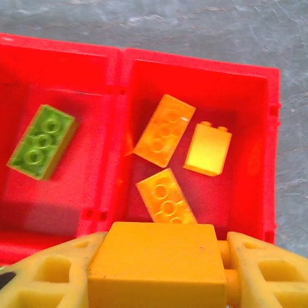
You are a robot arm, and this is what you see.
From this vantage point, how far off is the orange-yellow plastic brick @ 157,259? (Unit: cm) 6.9 centimetres
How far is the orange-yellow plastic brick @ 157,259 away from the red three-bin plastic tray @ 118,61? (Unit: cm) 15.5 centimetres
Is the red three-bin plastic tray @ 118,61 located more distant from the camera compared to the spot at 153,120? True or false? false
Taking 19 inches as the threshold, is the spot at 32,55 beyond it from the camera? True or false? false
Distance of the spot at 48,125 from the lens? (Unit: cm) 23.9 centimetres
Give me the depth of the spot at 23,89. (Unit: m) 0.257 metres
